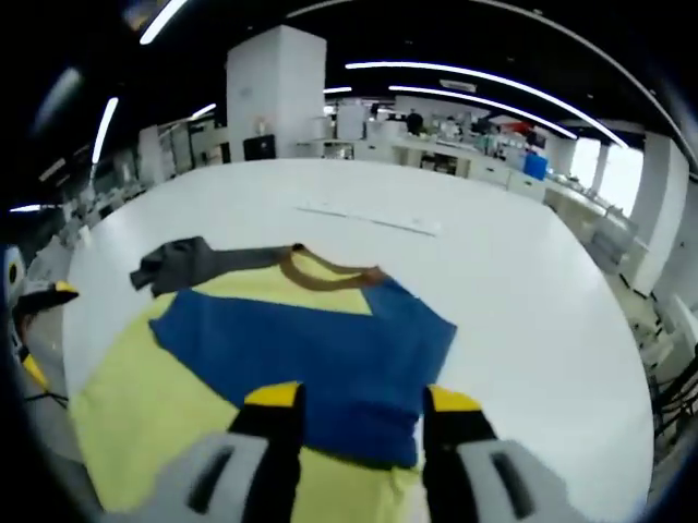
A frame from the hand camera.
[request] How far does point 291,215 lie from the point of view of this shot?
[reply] Close to 43.2 centimeters.
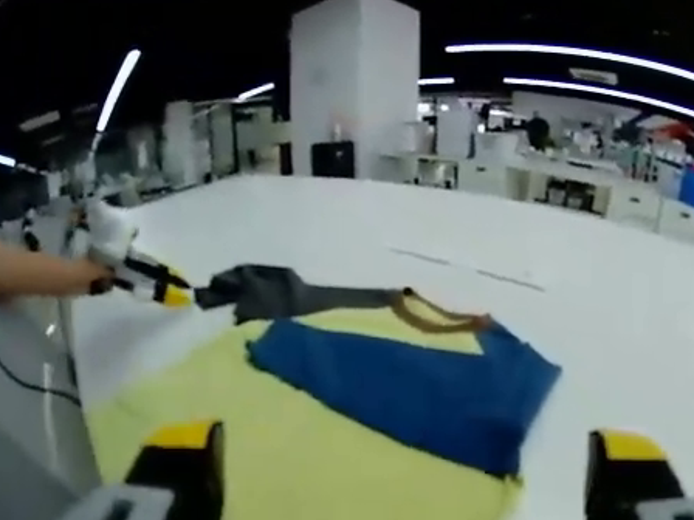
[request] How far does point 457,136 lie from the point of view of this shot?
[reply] Close to 230.9 centimeters.
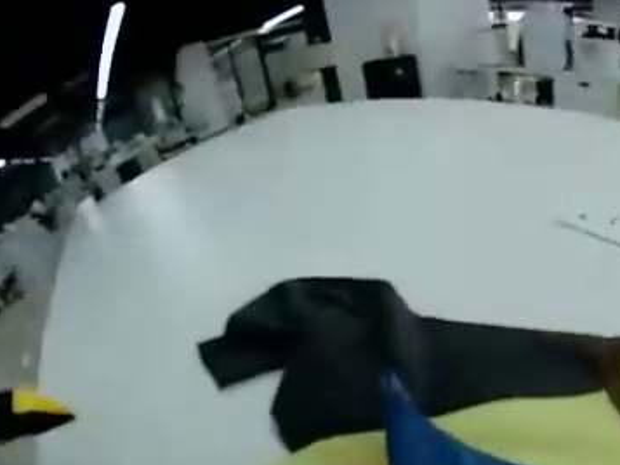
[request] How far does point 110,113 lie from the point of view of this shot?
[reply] Close to 483.7 centimeters.
